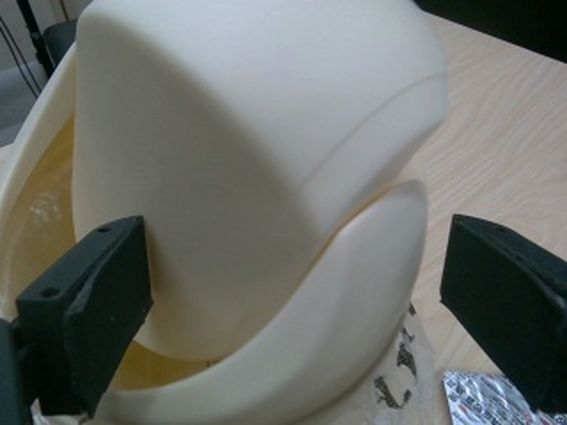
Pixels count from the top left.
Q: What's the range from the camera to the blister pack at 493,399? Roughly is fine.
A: 9 inches
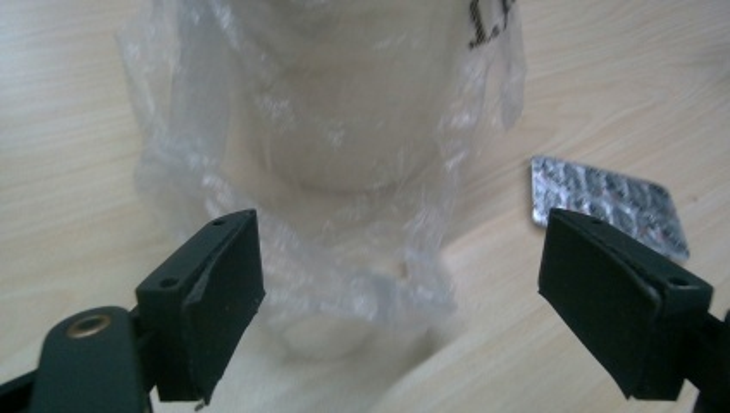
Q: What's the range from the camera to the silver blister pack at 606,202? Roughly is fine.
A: 8 inches
